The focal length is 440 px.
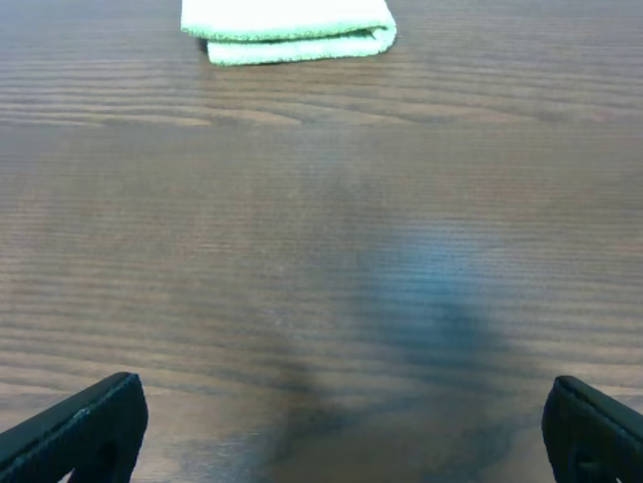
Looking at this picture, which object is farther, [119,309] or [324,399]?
[119,309]

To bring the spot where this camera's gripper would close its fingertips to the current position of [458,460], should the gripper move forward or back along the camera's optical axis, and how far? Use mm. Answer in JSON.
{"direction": "forward", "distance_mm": 79}

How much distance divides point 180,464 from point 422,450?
100 mm

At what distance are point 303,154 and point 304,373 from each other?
139 millimetres

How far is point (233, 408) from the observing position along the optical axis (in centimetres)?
19.2

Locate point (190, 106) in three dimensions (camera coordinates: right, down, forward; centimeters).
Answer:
(-9.2, -9.5, 31.1)

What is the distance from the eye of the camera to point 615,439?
0.069 m

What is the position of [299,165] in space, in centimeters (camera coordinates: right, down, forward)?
(-1.3, -4.7, 27.2)

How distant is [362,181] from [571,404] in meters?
0.192

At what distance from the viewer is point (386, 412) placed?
7.36 inches

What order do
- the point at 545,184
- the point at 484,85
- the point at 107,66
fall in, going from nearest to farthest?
the point at 545,184 < the point at 484,85 < the point at 107,66

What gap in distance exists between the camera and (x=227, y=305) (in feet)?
0.724

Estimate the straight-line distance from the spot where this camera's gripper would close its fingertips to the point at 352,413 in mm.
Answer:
102

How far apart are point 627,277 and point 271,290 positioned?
7.22 inches

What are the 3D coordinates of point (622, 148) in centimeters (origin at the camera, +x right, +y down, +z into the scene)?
(19.1, -5.9, 26.5)

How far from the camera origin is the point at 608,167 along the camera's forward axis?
25.7 centimetres

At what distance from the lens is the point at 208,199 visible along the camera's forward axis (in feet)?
0.855

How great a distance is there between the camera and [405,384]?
0.193 meters

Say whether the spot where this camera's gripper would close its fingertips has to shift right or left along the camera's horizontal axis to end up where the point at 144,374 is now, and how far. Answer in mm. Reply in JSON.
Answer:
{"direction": "left", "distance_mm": 85}

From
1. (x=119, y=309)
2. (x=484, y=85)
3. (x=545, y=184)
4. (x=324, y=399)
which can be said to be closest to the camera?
(x=324, y=399)

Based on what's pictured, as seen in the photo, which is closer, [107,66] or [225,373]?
[225,373]

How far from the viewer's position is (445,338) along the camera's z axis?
203 mm

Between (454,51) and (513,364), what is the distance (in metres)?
0.246

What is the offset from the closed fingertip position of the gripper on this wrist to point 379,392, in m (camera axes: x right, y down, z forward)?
(0.023, 0.033, 0.097)

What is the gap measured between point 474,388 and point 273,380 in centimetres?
9.0

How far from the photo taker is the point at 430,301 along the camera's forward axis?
0.215 m

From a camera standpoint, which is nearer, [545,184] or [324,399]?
[324,399]
